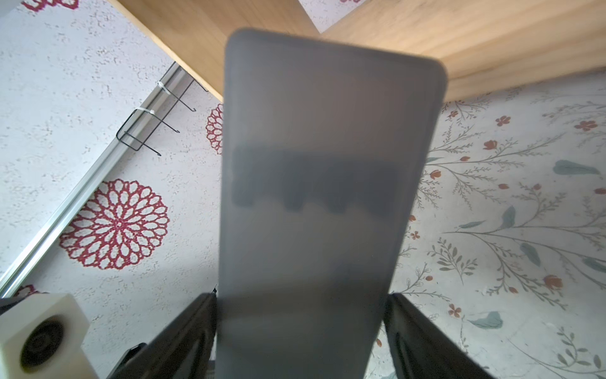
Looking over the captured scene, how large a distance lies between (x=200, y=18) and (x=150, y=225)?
51.0 centimetres

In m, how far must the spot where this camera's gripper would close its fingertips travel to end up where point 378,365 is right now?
0.242

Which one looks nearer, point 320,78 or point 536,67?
point 320,78

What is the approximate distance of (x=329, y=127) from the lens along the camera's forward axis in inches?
2.75

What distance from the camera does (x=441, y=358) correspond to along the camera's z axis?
6.3 cm

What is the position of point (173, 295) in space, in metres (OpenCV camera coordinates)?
(-0.366, 0.297, 0.612)

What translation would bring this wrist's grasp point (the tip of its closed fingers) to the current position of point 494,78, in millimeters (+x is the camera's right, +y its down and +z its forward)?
(101, -103, 16)

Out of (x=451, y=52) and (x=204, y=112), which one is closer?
(x=451, y=52)

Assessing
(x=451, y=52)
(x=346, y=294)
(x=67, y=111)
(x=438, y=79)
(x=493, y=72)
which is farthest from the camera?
(x=67, y=111)

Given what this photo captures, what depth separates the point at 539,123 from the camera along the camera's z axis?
0.882ft

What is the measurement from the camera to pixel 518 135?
279mm

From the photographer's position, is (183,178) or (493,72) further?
(183,178)

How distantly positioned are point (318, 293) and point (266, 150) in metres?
0.058

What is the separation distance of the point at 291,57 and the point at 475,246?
0.984ft

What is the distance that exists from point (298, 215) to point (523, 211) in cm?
29.8

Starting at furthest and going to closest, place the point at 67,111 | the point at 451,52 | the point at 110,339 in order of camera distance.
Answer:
the point at 110,339 → the point at 67,111 → the point at 451,52

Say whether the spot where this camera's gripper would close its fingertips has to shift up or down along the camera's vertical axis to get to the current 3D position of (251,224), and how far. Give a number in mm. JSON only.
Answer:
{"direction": "up", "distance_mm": 37}

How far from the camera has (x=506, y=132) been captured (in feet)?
0.954

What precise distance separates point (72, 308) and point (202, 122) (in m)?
0.569

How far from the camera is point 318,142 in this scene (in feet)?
0.234

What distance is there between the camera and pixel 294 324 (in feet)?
0.304

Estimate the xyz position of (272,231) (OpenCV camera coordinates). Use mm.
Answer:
(-11, 16, 81)

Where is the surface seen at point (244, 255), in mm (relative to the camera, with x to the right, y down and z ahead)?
(-22, 26, 84)

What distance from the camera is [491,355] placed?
20.1 centimetres

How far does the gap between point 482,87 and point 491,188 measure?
8.52 inches

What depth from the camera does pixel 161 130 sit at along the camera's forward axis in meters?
0.556

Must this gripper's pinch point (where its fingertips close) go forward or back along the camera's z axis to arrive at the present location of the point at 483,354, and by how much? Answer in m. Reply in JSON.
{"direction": "forward", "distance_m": 0.110}
